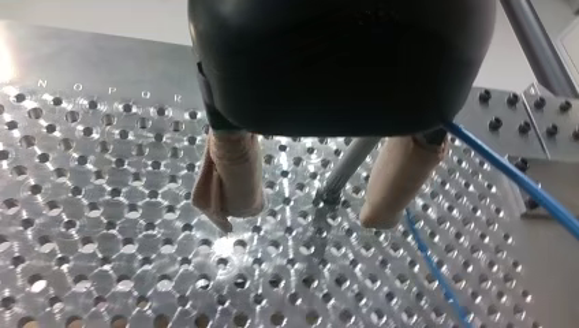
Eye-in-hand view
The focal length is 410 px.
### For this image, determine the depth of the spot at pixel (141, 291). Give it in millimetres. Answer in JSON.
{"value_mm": 214}

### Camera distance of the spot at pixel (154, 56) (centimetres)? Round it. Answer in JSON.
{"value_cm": 29}

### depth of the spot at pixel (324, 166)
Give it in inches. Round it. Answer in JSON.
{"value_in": 11}

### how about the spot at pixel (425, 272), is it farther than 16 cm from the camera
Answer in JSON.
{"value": true}

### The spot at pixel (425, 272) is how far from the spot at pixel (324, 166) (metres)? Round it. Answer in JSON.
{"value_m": 0.09}

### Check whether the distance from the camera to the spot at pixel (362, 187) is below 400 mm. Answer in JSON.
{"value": true}

